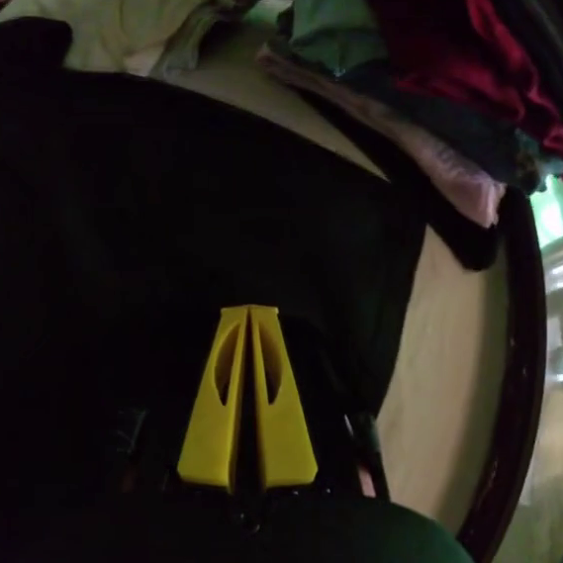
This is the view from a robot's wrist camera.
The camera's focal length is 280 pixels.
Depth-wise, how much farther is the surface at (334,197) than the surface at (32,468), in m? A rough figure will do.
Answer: My estimate is 0.13 meters.
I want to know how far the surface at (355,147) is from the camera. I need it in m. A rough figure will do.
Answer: Close to 0.27 meters.
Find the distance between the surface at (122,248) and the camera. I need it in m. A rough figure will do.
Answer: The depth is 0.17 meters.
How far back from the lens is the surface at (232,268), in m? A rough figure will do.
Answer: It's about 0.19 meters away.
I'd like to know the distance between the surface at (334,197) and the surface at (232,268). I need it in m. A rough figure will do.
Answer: Close to 0.11 meters.
